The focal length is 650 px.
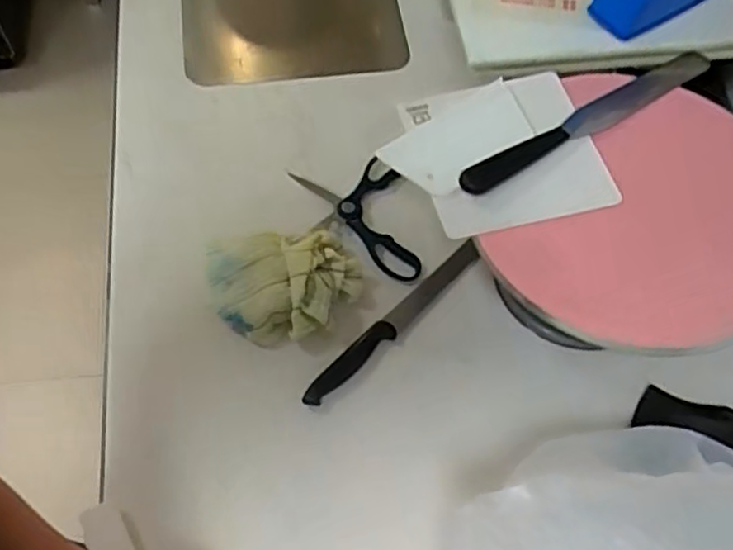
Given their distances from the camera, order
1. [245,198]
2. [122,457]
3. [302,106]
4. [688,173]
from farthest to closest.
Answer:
[302,106] > [245,198] > [688,173] > [122,457]

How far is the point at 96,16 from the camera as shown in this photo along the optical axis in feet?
7.23

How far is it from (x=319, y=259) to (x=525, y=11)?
33.0 cm

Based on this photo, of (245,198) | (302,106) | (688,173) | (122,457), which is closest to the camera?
(122,457)

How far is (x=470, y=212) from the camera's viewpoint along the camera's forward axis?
59.4 centimetres

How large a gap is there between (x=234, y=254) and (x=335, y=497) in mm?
270

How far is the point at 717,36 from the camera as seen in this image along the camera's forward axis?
733 mm

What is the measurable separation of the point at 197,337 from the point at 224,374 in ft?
0.15

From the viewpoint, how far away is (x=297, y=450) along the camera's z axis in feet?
2.00

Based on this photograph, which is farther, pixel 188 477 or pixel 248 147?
pixel 248 147

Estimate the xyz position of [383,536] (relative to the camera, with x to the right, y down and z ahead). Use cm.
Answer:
(1.5, 26.4, 63.3)

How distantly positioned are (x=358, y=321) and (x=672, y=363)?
0.31m

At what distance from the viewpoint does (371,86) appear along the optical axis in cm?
85.2

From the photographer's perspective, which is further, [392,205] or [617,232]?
[392,205]

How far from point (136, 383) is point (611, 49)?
57.2 cm

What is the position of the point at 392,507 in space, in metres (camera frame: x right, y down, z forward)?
(0.024, 0.232, 0.630)

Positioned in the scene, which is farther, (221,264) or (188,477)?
(221,264)

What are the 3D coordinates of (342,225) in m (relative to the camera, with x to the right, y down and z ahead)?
(-0.030, -0.052, 0.730)

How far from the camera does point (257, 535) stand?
1.999ft

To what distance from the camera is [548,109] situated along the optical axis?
651mm

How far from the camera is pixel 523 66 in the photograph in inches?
27.21

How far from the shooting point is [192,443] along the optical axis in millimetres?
596

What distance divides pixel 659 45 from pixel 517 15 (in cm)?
14.2
